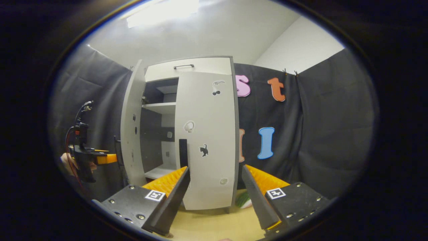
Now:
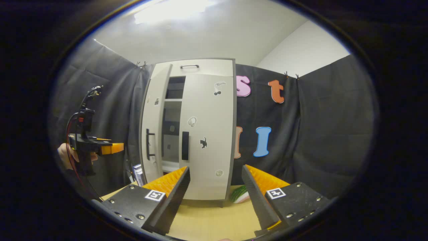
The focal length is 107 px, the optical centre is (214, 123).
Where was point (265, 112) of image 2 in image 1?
[267, 112]
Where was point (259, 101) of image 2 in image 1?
[260, 101]
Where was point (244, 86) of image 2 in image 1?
[243, 86]
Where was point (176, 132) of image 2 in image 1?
[173, 138]
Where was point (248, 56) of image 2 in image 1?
[244, 55]
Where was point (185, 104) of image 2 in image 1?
[180, 108]
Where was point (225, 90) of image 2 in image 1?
[225, 90]
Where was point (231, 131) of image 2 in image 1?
[234, 134]
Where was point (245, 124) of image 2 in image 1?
[247, 125]
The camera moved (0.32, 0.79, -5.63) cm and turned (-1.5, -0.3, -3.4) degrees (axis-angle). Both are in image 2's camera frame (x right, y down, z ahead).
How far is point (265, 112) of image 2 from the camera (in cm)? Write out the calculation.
In image 1: (267, 112)
Lens distortion: too large to triangulate
Estimated depth ≈ 90.9 cm
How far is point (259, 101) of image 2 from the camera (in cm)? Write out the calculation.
In image 1: (260, 101)
Lens distortion: too large to triangulate
Estimated depth ≈ 90.9 cm
